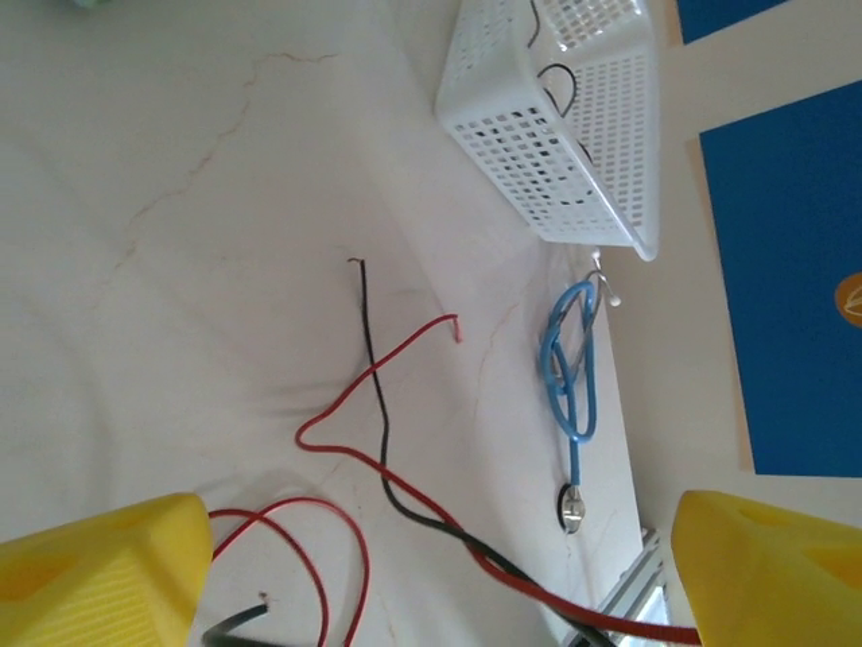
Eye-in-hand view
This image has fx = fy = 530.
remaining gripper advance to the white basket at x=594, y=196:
34.4cm
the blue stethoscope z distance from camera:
52.2cm
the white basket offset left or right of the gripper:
12.2cm to the right
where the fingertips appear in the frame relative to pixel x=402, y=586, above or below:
Above
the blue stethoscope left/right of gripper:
Right
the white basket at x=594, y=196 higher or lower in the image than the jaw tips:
Higher
